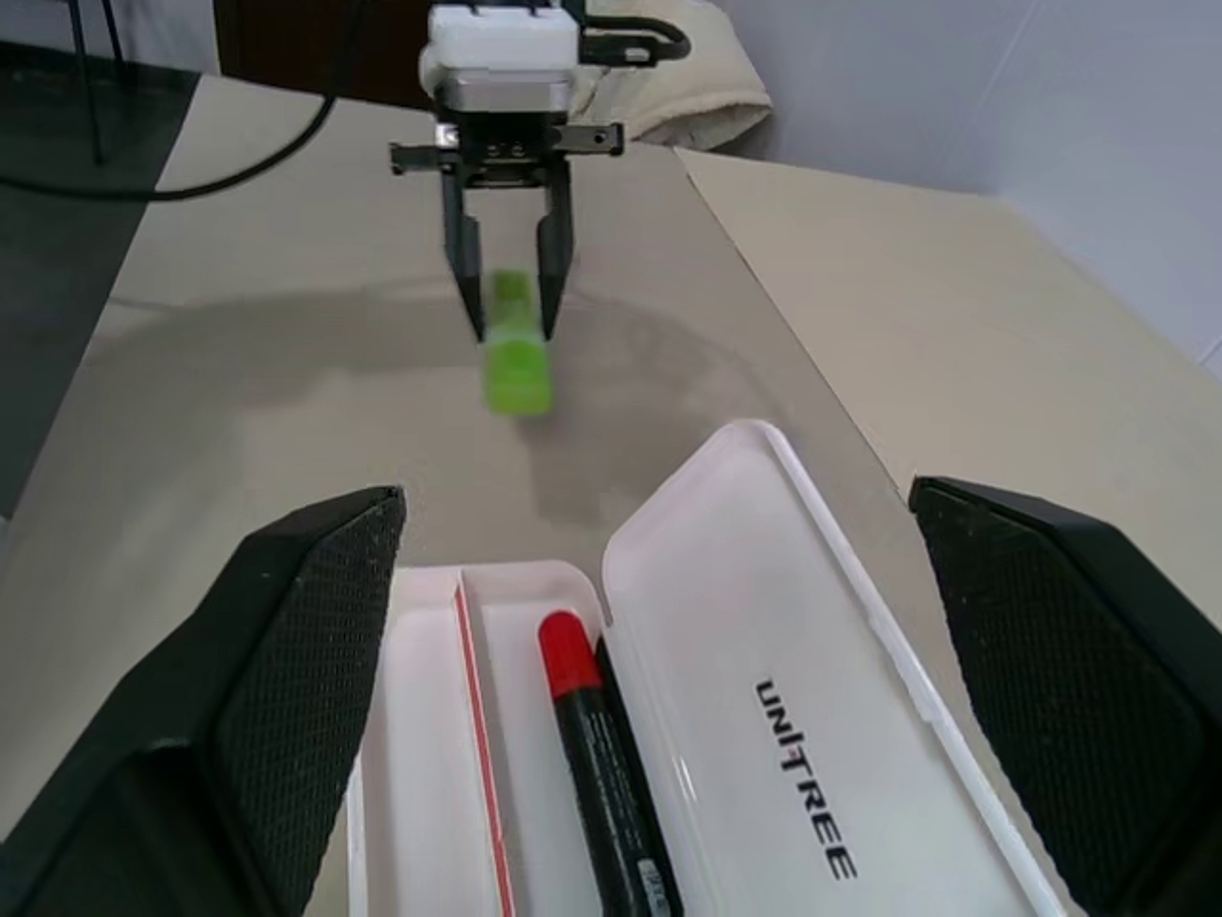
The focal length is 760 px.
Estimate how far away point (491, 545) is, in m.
0.30
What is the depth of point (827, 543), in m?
0.21
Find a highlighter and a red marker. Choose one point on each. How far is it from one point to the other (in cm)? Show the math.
Highlighter: at (514, 363), depth ≈ 31.3 cm
Red marker: at (590, 746), depth ≈ 24.6 cm
Gap across the image ≈ 13.7 cm
Depth gap = 31.3 − 24.6 = 6.7 cm
Straight-line distance = √(gap across the image² + depth gap²) = √(13.7² + 6.7²) = 15.3 cm
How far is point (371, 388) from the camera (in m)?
0.34
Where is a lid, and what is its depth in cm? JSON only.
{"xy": [802, 707], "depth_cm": 20.3}
